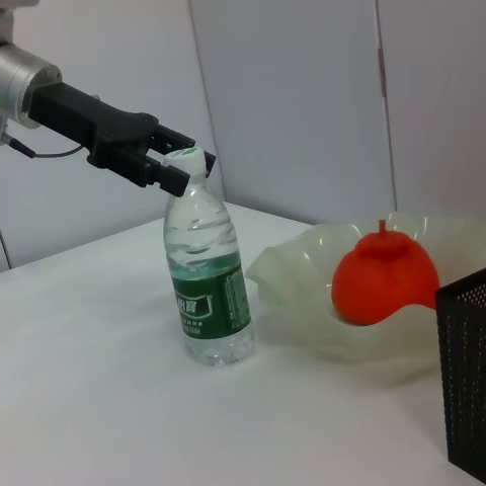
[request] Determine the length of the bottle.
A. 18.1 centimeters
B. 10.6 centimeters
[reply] A.
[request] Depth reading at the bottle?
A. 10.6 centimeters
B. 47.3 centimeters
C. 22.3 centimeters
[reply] B.
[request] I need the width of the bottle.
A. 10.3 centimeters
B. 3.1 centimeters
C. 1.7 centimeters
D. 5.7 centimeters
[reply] D.
